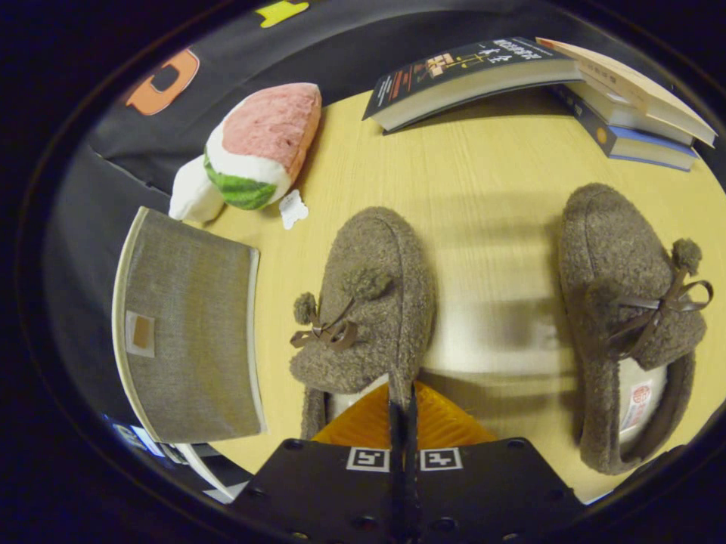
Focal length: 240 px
> The worktop at (495, 196) closer than the plush toy at (253, 147)? Return a boolean.
True
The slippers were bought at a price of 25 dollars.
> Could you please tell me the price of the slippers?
25 dollars
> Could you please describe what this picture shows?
A fisheye view from above a gripper shows a pair of fuzzy brown slippers with bows and pom-poms on a light wooden table, along with a plush toy, some books and a grey-brown fabric item.
